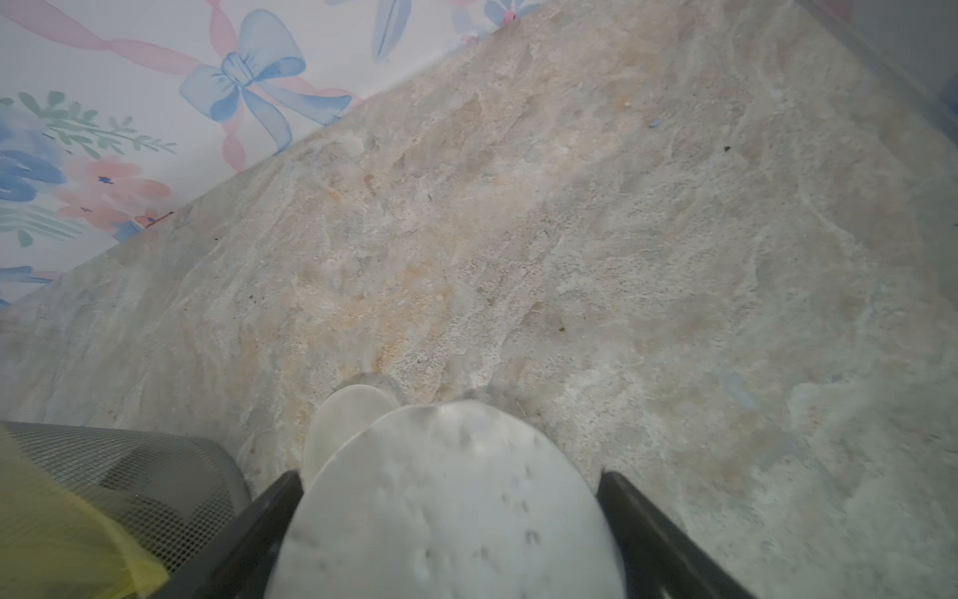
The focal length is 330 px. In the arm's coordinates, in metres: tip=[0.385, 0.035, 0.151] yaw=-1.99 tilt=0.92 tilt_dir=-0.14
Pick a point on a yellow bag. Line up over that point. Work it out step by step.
Yellow bag: pixel (71, 554)
Where the gripper would land: (532, 472)
Gap right in the picture ≈ -0.207 m
Gap up in the picture ≈ -0.035 m
Picture right, in the arm's axes = (cos(yaw), sin(yaw)) = (cos(-1.99), sin(-1.99)) = (-0.407, -0.913)
Picture up, in the arm's axes = (-sin(yaw), cos(yaw)) = (0.913, -0.407)
Move = gap right · picture right + gap up · picture up = -0.207 · (-0.407, -0.913) + (-0.035) · (0.913, -0.407) = (0.052, 0.203) m
Goal = tip + move = (0.385, 0.035) + (0.052, 0.203) = (0.437, 0.238) m
Length of the move = √(0.052² + 0.203²) = 0.210 m
Lined up before the move (within 0.02 m)? 0.210 ≥ 0.02, so no
